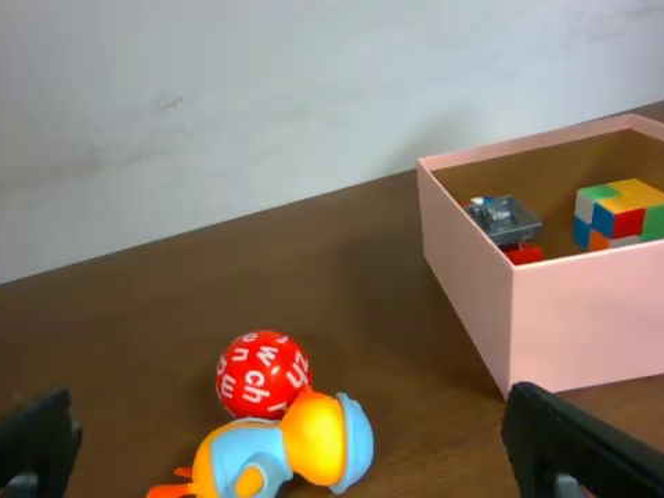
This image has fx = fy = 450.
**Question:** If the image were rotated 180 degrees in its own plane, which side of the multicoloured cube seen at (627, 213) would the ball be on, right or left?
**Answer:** right

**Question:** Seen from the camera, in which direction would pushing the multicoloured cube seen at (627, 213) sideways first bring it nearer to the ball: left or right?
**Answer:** left

